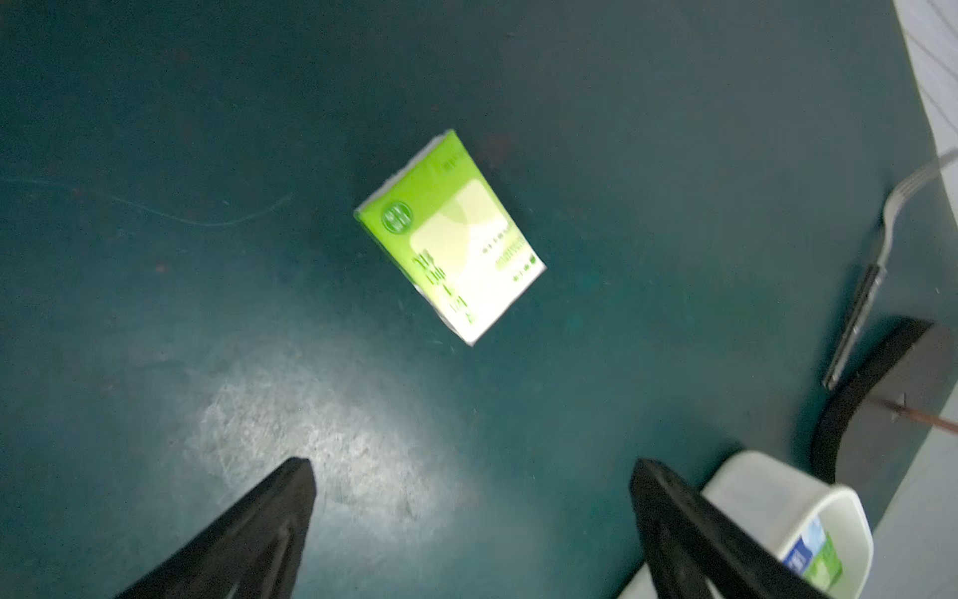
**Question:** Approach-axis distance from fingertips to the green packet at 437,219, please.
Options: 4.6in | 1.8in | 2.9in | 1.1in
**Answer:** 2.9in

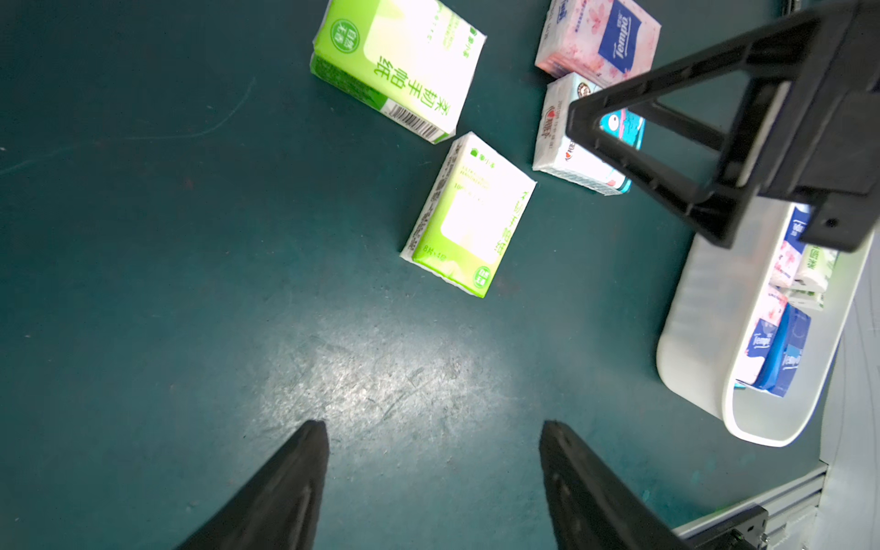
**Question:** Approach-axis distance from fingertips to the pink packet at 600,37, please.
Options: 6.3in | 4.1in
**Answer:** 6.3in

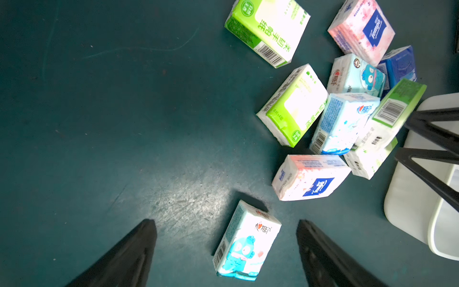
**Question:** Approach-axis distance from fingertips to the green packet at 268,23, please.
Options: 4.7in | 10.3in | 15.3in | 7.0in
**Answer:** 4.7in

